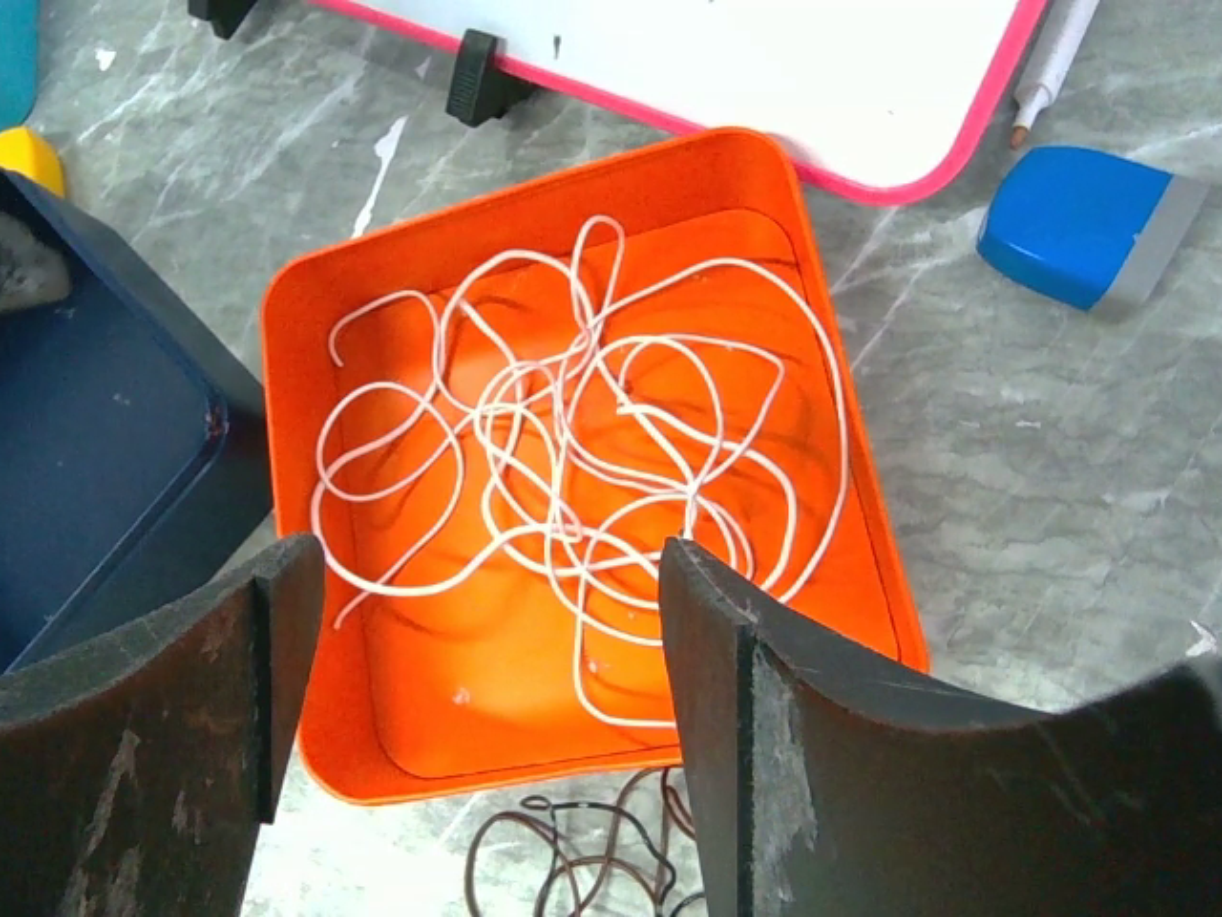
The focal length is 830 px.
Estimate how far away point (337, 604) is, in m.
0.29
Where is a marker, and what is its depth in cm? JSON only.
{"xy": [1043, 96], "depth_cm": 27.7}
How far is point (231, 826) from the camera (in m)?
0.10
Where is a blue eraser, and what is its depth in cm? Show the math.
Location: (1093, 214)
Edge pixels: (1059, 298), (1114, 158)
Apparent size = √((1114 - 1059)² + (298 - 158)²) = 150 px
True size ≈ 4.5 cm
Distance = focal length × true size / apparent size = 830 × 4.5 / 150 = 24.9 cm
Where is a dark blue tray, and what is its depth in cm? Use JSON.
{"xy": [2, 472], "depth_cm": 38.1}
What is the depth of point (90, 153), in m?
0.41
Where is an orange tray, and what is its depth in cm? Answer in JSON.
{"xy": [442, 707], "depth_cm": 30.0}
